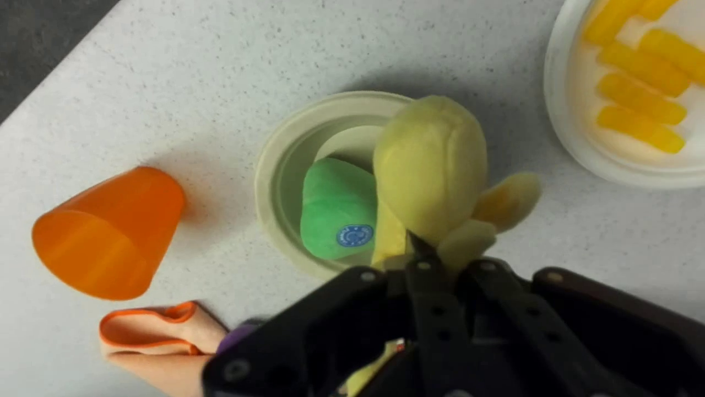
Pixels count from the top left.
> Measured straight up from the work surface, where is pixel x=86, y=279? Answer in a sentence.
Pixel x=86, y=279 is 7.1 centimeters above the work surface.
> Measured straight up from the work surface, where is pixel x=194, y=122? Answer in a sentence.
Measured up from the work surface, pixel x=194, y=122 is at 0.0 centimeters.
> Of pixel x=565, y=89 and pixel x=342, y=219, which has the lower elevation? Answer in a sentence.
The one that's lower is pixel x=565, y=89.
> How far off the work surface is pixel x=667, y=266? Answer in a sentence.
Pixel x=667, y=266 is 0.0 centimeters above the work surface.
